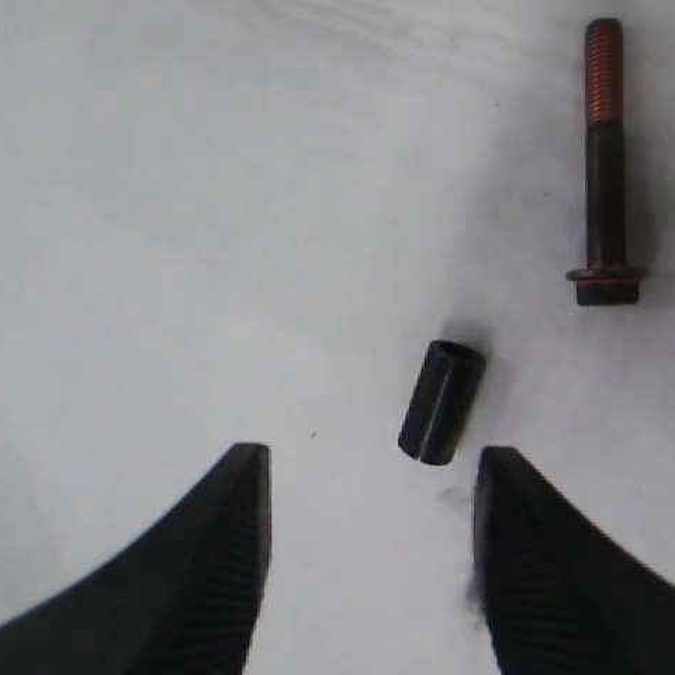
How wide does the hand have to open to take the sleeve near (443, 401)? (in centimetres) 1.8
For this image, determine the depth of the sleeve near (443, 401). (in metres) 0.201
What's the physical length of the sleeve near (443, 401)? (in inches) 1.4
